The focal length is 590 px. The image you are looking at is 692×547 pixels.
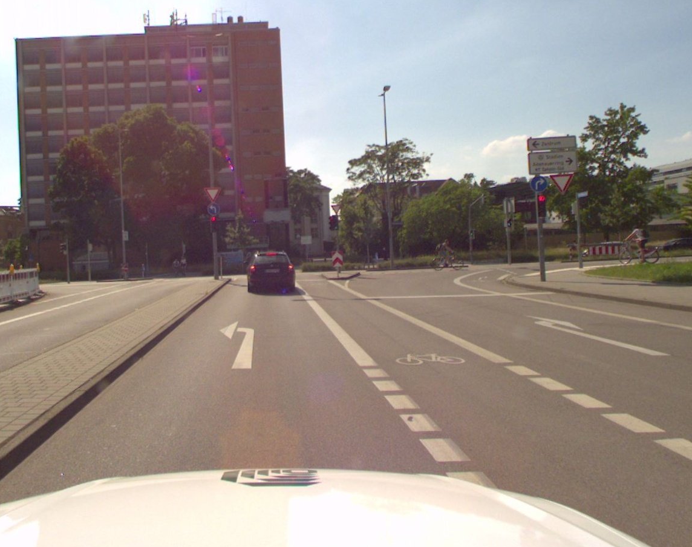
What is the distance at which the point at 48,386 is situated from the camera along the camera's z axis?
5.76 m

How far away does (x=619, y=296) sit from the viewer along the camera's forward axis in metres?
16.5

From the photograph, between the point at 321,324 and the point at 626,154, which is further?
the point at 626,154

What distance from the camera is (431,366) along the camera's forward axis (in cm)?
766

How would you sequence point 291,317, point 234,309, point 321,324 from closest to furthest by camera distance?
point 321,324, point 291,317, point 234,309

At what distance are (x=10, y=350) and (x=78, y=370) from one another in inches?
135

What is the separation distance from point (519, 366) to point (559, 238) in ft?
236

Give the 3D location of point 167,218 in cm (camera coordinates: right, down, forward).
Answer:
(-2087, -623, 6567)

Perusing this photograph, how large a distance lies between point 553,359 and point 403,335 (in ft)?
8.99

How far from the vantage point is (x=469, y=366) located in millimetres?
7671

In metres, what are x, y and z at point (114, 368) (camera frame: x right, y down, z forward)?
(-2.81, 1.14, 6.82)

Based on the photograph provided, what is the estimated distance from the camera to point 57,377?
20.4 feet

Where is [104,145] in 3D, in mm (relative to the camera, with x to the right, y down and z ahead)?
(-31089, -16157, 71125)

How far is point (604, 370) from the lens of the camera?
295 inches

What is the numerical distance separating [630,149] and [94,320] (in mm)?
62760

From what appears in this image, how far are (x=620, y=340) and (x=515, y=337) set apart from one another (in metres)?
1.49

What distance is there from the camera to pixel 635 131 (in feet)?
208

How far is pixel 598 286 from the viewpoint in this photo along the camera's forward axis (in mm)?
19342

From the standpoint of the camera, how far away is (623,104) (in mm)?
66437

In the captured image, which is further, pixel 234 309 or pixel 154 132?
pixel 154 132

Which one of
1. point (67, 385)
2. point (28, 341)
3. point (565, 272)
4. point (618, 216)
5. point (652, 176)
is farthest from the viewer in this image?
point (652, 176)

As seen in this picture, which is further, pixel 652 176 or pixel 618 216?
pixel 652 176

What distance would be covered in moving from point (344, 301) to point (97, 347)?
955cm
